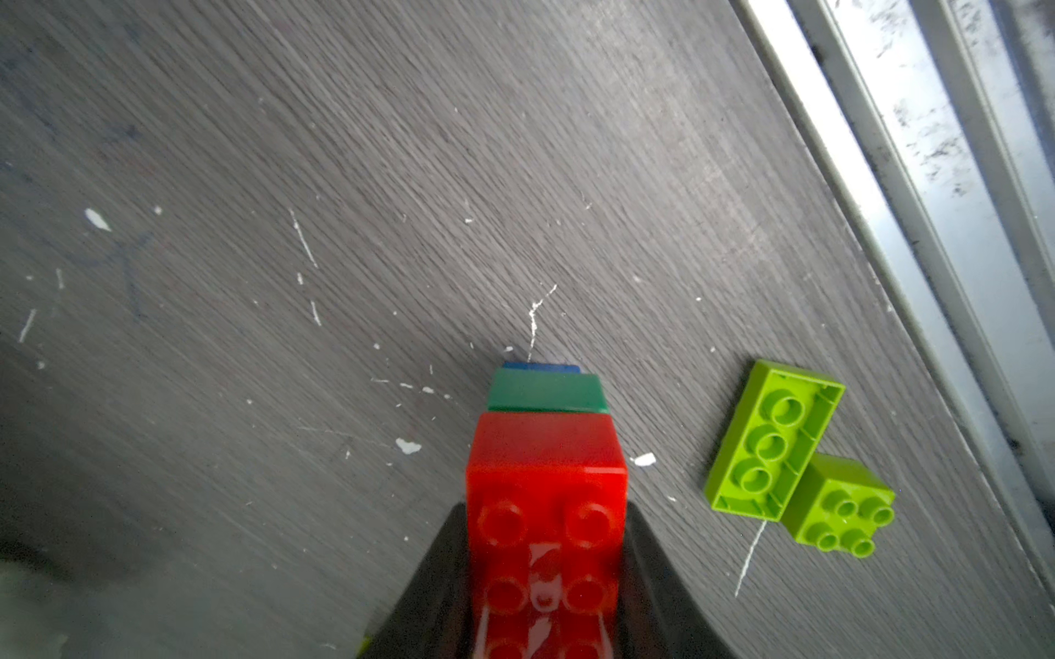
[request] Viewed upside down, would the lime square brick at (840, 504) look higher in the photo than the lime oblong brick at (789, 401)?
[reply] yes
[request] If this image were a map with north pointing up, which of the lime square brick at (840, 504) or the lime oblong brick at (789, 401) would lie further north?
[reply] the lime oblong brick
[request] Which way should the camera pan to push the lime square brick at (840, 504) further from the centre of the view, left or right?
[reply] left
